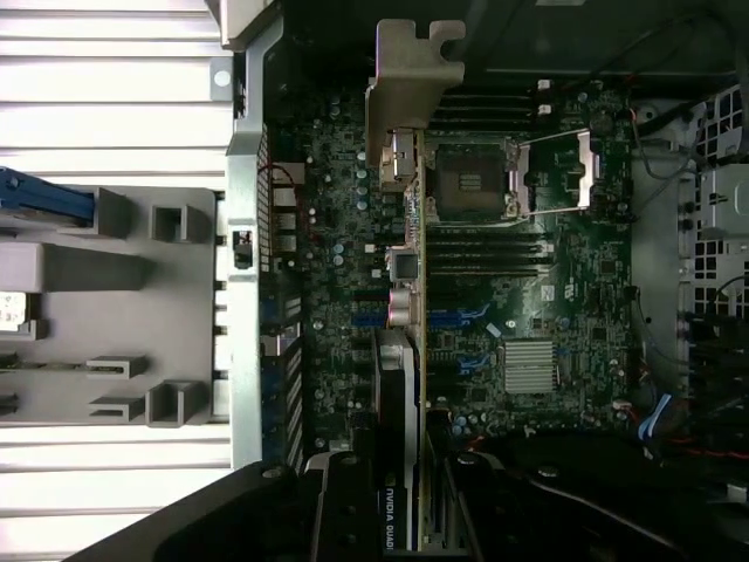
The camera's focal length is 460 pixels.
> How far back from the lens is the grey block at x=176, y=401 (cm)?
About 39.0 cm
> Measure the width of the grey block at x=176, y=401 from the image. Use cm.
About 5.3 cm
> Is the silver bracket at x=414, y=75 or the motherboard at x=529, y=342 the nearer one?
The silver bracket
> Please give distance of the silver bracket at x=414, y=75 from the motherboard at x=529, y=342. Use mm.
About 313 mm
